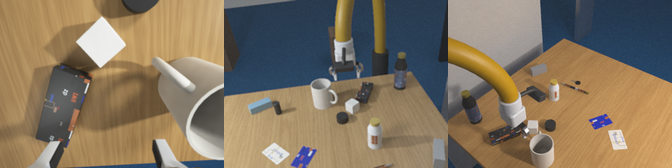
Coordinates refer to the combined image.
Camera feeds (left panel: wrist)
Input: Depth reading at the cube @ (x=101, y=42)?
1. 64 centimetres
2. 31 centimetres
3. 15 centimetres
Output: 3
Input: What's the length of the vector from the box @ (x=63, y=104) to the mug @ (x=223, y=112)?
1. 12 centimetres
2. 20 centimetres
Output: 2
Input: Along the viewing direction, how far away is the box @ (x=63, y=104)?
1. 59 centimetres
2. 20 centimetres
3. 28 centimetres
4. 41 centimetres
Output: 2
